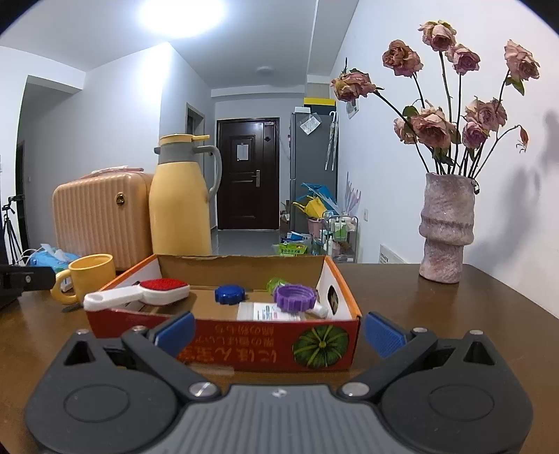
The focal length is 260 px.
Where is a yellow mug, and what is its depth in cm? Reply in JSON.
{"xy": [87, 276], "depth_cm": 36.1}
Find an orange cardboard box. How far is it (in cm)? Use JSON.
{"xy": [266, 349], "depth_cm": 25.5}
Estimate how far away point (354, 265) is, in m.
0.626
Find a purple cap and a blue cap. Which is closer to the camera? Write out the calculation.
Purple cap: pixel (295, 298), depth ≈ 31.4 cm
Blue cap: pixel (229, 294), depth ≈ 42.4 cm
Depths: 31.4 < 42.4
Closer: purple cap
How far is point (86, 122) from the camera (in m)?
2.313
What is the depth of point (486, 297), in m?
0.419
